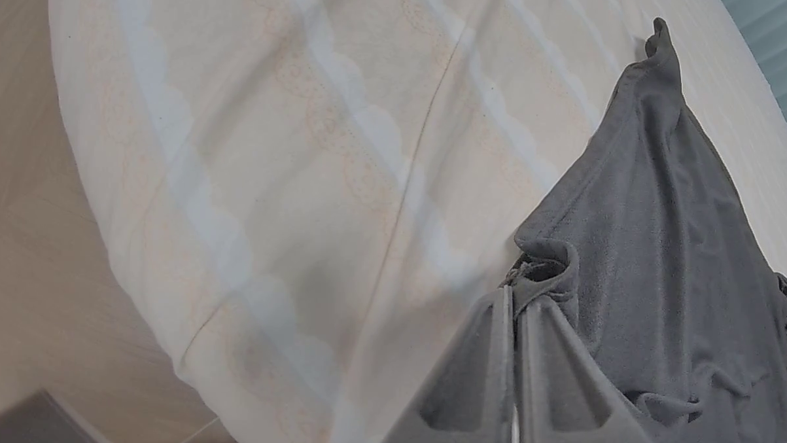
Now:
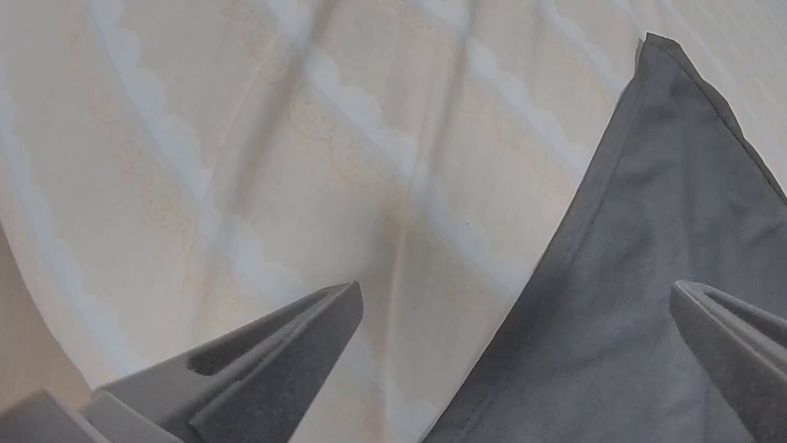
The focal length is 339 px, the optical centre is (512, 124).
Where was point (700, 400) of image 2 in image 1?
[667, 324]
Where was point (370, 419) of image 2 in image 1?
[383, 210]
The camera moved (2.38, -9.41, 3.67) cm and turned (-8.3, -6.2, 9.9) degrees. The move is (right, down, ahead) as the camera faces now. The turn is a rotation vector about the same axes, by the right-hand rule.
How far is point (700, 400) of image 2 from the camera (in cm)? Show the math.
In image 1: (667, 324)
Lens distortion: too large to triangulate
Depth by eye: about 16.4 cm
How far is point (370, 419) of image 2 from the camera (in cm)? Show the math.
In image 1: (383, 210)
Lens distortion: too large to triangulate
Depth by eye: about 10.1 cm
